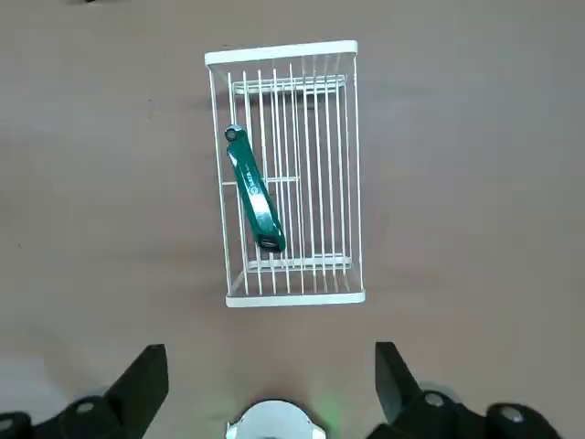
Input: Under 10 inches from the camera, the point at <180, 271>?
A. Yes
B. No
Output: B. No
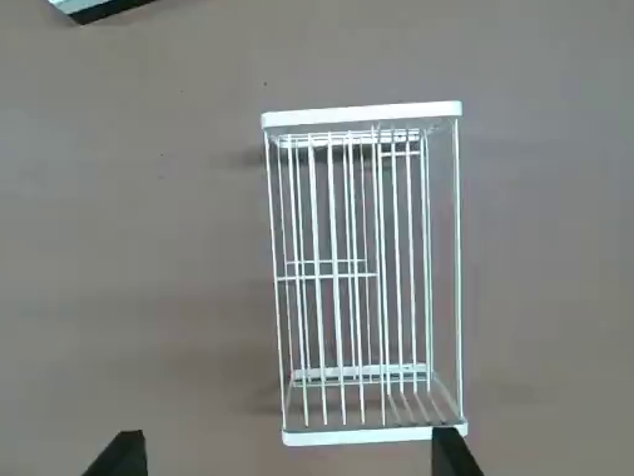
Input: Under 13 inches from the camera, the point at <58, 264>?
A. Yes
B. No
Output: B. No
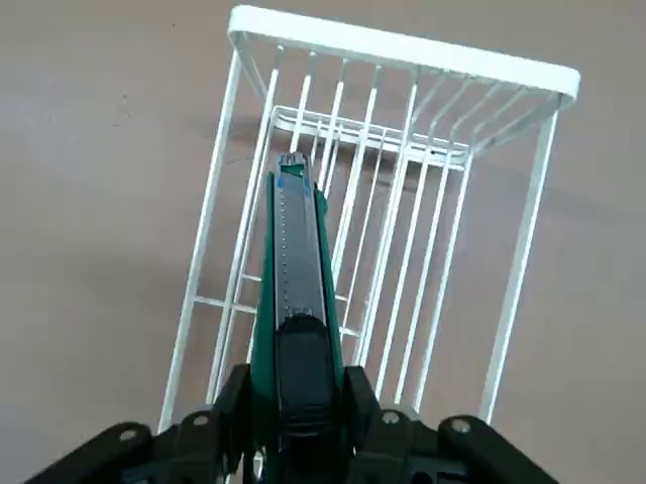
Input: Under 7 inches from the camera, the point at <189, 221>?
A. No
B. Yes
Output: A. No
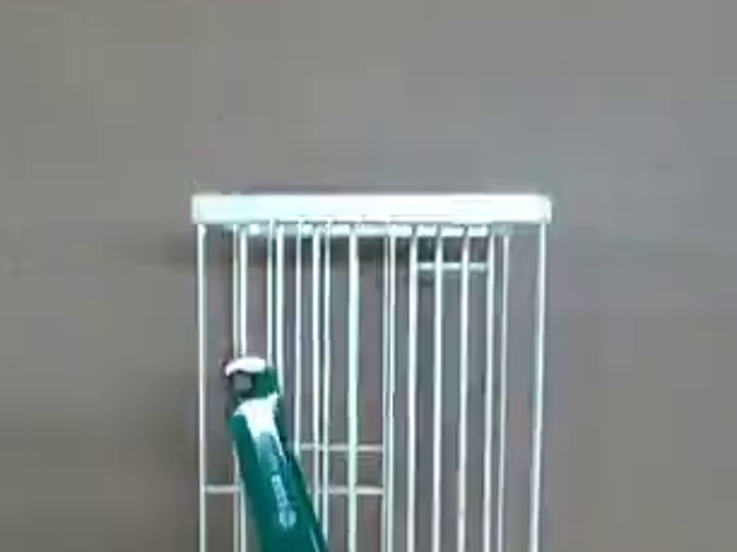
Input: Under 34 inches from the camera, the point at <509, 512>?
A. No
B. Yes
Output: B. Yes
